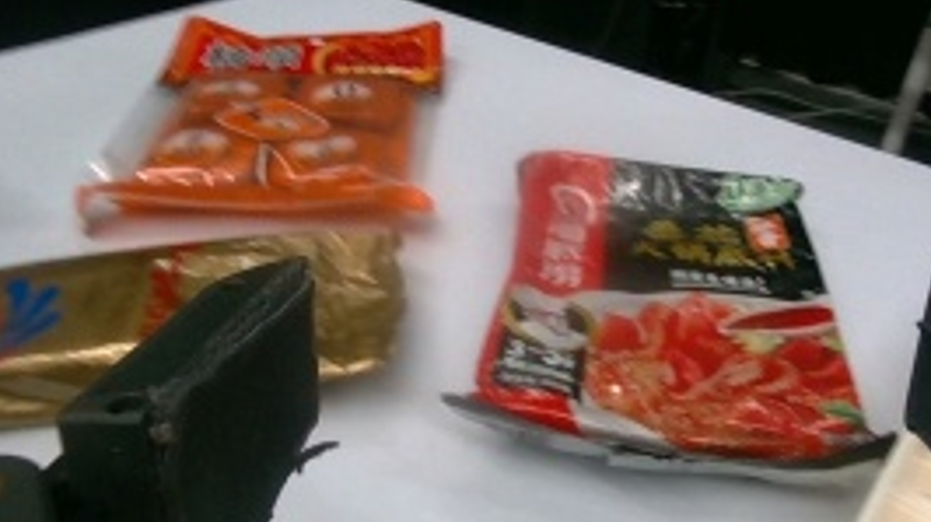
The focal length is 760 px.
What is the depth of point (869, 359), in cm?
33.5
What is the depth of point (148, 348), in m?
0.07
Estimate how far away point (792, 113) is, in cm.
209.2
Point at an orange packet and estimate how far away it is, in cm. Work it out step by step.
Position in the image: (397, 54)
Endpoints: (173, 50), (443, 54)
Span in the image = sqrt((443 - 173)^2 + (54 - 50)^2) = 270 px
Real span ≈ 18.6 cm
Distance = focal length * real span / span in the image = 760 * 18.6 / 270 = 52.4 cm
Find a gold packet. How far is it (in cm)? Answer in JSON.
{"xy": [1, 338], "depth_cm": 27.2}
